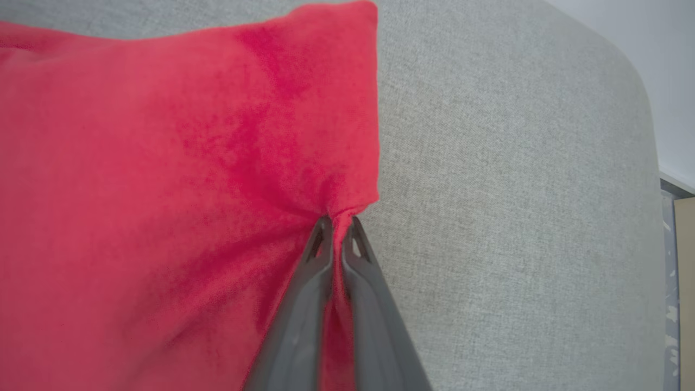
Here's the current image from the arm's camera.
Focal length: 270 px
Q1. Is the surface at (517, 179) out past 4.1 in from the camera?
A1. Yes

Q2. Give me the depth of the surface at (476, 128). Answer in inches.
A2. 7.0 in

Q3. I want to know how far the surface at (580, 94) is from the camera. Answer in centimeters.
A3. 22.2 cm

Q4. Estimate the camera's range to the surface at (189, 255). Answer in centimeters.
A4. 11.1 cm

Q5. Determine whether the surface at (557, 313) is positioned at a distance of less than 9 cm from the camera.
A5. No

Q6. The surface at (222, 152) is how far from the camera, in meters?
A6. 0.120 m

